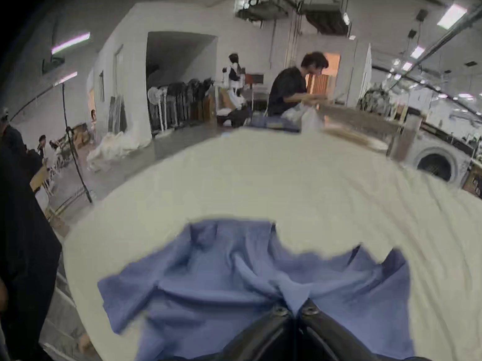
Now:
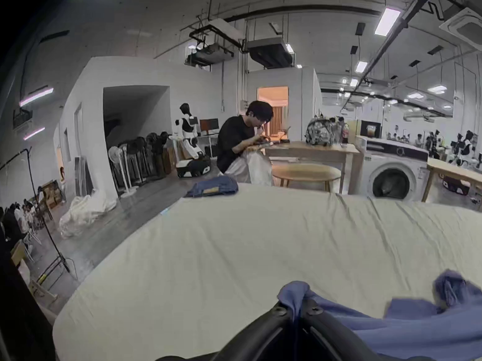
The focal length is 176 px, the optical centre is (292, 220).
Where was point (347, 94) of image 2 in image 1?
[398, 77]
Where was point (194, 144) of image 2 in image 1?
[238, 95]
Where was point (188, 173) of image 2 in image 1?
[229, 122]
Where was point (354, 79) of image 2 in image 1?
[407, 63]
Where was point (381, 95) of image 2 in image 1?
[431, 86]
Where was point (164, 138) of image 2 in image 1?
[208, 85]
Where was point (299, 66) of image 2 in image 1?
[353, 38]
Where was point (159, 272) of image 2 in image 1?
[228, 177]
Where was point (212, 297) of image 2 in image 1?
[298, 203]
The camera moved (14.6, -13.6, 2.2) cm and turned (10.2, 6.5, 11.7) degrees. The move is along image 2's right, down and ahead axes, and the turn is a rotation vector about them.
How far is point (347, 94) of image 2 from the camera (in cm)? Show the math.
Match in image 1: (398, 77)
Lens distortion: too large to triangulate
Depth ≈ 637.7 cm
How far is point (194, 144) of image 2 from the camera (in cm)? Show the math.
Match in image 1: (238, 95)
Lens distortion: too large to triangulate
Depth ≈ 300.4 cm
